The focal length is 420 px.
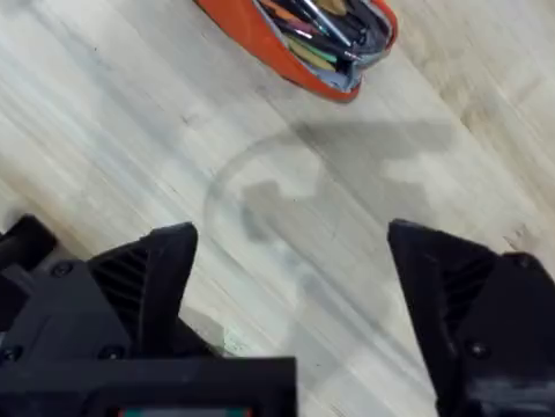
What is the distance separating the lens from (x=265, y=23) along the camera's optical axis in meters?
0.34

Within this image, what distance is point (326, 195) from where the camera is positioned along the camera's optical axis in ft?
1.51

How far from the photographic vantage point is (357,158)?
0.45m

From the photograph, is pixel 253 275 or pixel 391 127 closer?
pixel 391 127

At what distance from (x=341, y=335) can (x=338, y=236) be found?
121 millimetres

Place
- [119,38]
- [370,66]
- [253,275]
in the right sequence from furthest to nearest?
[253,275], [119,38], [370,66]

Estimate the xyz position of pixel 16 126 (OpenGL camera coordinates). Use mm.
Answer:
(-276, 87, -456)

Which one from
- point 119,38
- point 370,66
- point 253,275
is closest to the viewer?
point 370,66

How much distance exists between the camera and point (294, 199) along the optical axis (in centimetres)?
46.4

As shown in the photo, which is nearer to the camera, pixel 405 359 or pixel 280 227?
pixel 280 227

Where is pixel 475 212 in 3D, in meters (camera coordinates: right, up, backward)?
(0.219, -0.004, -0.460)

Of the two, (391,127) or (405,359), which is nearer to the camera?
(391,127)

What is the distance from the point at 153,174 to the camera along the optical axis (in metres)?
0.46

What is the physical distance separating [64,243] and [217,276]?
0.18m

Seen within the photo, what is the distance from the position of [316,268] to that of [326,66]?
0.717ft

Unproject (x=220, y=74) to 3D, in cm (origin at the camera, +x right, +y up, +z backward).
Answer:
(-5.9, 13.8, -43.6)

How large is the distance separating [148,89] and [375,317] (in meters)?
0.36

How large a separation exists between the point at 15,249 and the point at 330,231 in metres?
0.32

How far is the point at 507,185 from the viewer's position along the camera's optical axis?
0.45m

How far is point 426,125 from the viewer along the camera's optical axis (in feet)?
1.45

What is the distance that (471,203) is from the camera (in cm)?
45.7

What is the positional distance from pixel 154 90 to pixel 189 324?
267 millimetres

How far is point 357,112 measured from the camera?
17.33 inches
